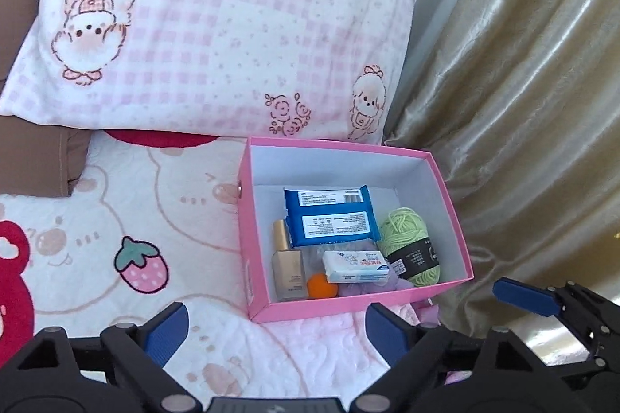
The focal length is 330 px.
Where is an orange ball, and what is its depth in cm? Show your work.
Location: (320, 285)
Edge pixels: (307, 286), (336, 284)
Apparent size = sqrt((336 - 307)^2 + (286 - 284)^2) = 29 px
Physical size: about 3.6 cm
Depth = focal length * physical size / apparent size = 330 * 3.6 / 29 = 41.0 cm
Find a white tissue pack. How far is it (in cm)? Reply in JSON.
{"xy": [355, 265], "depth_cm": 39.9}
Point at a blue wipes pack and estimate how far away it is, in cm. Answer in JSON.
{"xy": [330, 220], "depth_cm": 43.8}
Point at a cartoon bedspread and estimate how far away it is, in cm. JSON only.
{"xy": [49, 266], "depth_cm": 35.9}
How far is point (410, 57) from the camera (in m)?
0.663
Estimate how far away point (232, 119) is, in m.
0.484
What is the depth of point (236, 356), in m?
0.374
